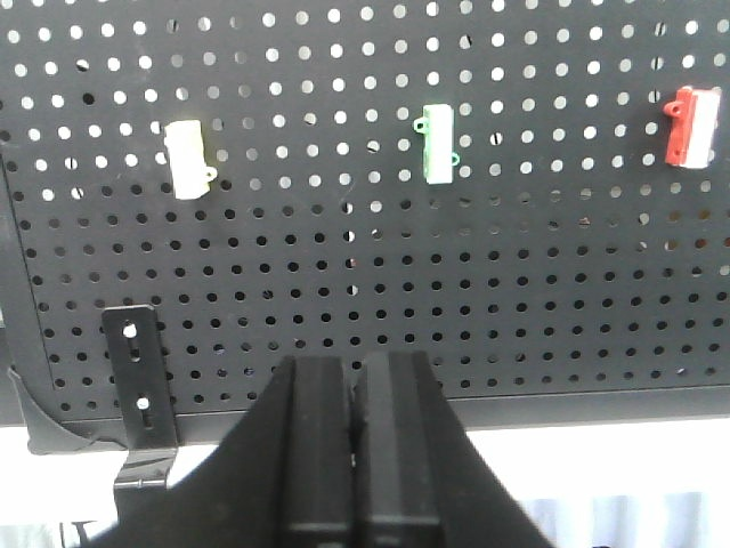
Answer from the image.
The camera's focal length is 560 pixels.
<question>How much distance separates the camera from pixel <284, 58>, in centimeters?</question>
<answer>28.7 cm</answer>
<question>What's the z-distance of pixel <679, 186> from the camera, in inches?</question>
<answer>12.1 in</answer>
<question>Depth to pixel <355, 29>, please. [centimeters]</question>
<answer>28.3 cm</answer>
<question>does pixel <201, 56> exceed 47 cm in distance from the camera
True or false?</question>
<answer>false</answer>
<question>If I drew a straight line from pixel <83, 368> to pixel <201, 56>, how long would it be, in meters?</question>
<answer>0.194 m</answer>
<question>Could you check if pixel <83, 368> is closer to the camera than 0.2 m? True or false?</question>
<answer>false</answer>
